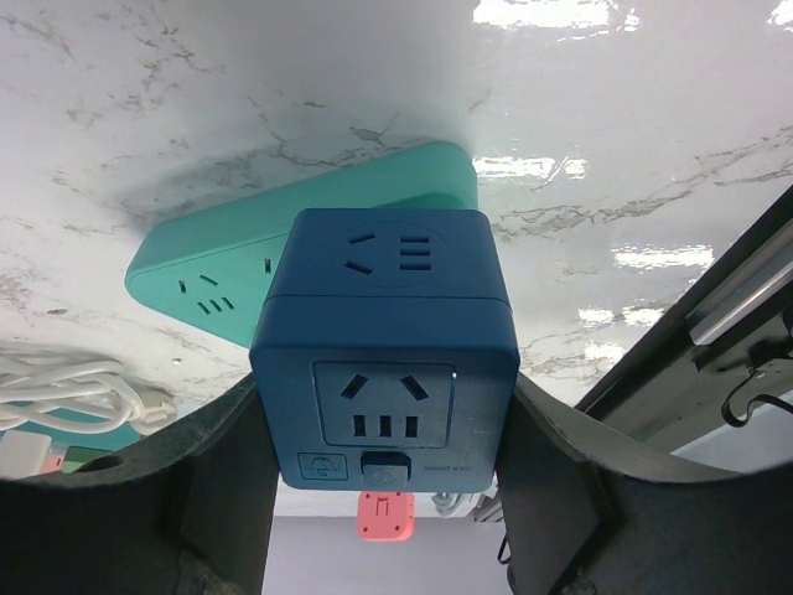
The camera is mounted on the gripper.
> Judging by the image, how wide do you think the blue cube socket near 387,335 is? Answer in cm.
Something like 5.6 cm.
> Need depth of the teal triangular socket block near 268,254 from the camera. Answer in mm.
184 mm, roughly.
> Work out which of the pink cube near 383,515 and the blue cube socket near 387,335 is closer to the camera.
Looks like the blue cube socket.
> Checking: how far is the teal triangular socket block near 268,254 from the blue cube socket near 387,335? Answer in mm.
About 96 mm, straight-line.
